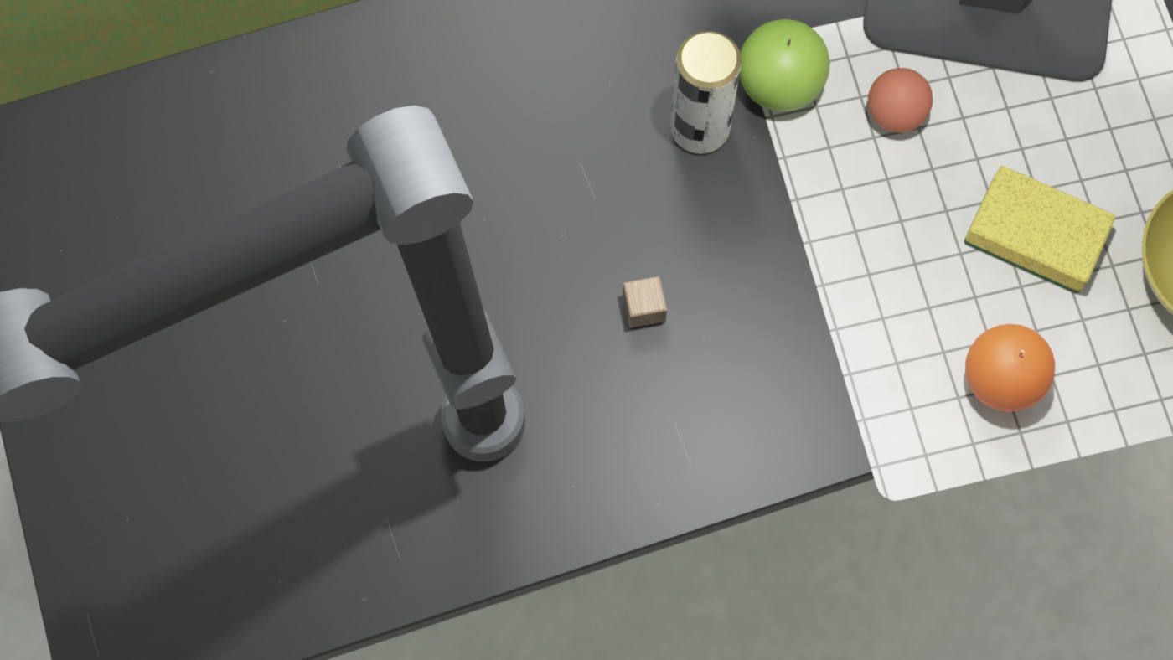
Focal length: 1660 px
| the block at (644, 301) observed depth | 4.6 feet. |
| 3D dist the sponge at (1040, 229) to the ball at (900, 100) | 0.5 feet. |
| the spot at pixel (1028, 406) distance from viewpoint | 4.5 feet. |
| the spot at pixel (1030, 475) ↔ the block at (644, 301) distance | 3.2 feet. |
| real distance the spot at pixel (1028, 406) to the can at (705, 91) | 1.2 feet. |
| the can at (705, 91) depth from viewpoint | 4.5 feet. |
